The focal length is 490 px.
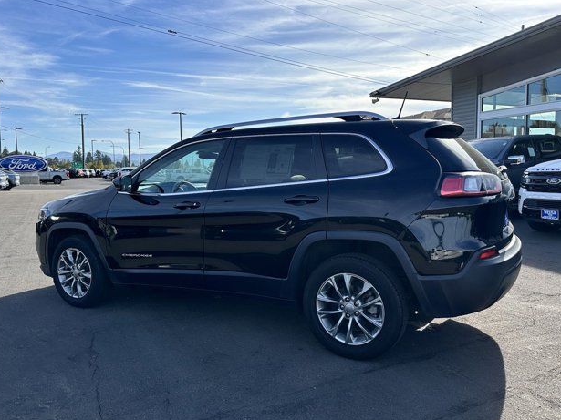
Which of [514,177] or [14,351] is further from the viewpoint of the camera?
[514,177]

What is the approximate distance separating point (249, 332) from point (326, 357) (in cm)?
86

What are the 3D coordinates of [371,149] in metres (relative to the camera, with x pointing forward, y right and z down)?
(3.79, 0.71, -0.47)

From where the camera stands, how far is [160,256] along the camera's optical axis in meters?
4.65

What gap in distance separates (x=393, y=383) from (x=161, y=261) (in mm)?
2396

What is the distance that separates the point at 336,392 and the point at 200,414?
92 cm

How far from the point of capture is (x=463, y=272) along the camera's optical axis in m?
3.45

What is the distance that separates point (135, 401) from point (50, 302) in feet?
8.93

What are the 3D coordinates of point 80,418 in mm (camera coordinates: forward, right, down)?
(3023, -1239, 1296)

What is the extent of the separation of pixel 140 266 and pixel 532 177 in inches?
286

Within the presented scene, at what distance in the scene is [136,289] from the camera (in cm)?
581

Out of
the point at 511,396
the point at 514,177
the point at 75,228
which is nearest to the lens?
the point at 511,396

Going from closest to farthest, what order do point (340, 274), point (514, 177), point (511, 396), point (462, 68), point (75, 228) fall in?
point (511, 396), point (340, 274), point (75, 228), point (514, 177), point (462, 68)

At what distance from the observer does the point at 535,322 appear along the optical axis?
177 inches

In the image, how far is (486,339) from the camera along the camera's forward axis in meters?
4.16

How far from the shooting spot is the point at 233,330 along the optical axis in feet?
14.7

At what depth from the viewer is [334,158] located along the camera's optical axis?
3924 mm

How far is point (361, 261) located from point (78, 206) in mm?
3113

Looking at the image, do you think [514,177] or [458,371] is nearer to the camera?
[458,371]

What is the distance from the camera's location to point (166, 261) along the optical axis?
462 cm

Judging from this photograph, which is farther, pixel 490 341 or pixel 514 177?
pixel 514 177

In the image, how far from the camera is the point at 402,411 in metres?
3.06

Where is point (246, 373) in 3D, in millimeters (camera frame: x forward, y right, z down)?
(3618, -251, 1212)
